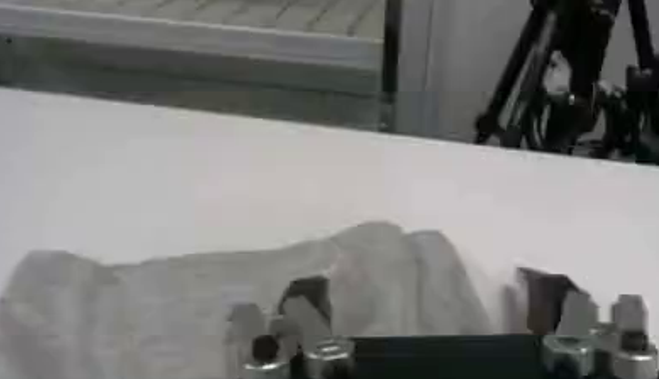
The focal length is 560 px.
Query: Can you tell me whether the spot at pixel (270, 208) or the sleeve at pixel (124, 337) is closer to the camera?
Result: It looks like the sleeve at pixel (124, 337) is nearer.
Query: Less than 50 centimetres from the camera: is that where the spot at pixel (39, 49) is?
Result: No
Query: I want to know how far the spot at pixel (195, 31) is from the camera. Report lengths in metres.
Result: The camera is 0.762 metres from the spot at pixel (195, 31).
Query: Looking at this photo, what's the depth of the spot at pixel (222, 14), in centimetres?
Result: It's 82.4 centimetres away.
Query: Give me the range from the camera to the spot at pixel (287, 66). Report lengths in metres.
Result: The spot at pixel (287, 66) sits about 1.131 metres away.
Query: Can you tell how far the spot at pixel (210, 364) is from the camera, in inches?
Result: 8.0 inches from the camera.
